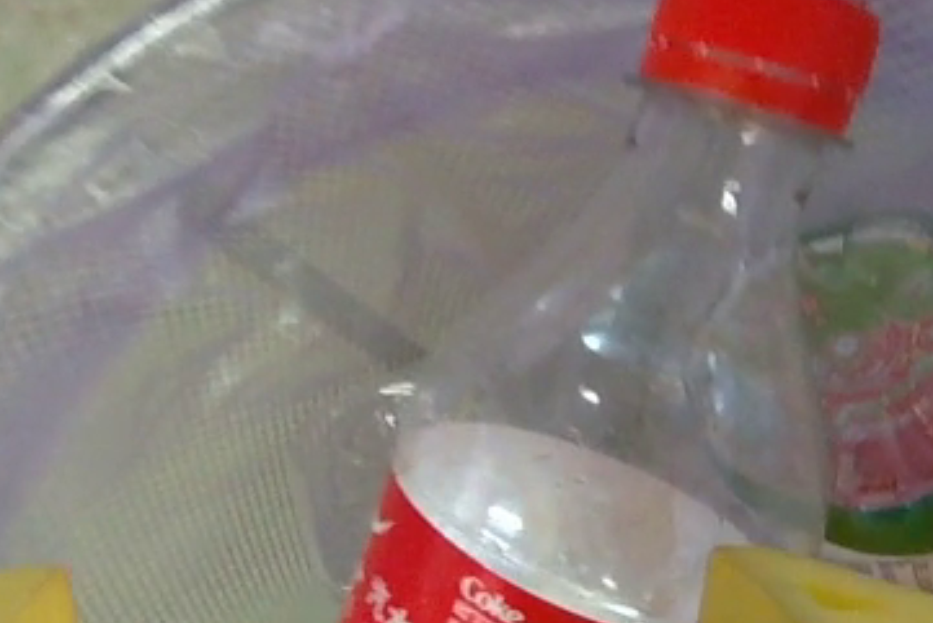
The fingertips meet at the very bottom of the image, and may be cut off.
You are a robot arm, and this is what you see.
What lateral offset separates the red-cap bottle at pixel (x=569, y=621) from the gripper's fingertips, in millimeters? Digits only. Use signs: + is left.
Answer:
-24
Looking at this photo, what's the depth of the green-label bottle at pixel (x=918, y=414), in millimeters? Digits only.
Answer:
167
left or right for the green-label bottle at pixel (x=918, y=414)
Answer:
right
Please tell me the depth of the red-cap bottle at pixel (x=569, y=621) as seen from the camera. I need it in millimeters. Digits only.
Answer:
129
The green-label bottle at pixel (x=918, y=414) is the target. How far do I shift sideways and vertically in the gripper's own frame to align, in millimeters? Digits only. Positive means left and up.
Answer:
[-90, -30]
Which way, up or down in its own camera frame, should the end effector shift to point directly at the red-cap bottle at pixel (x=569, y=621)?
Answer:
down
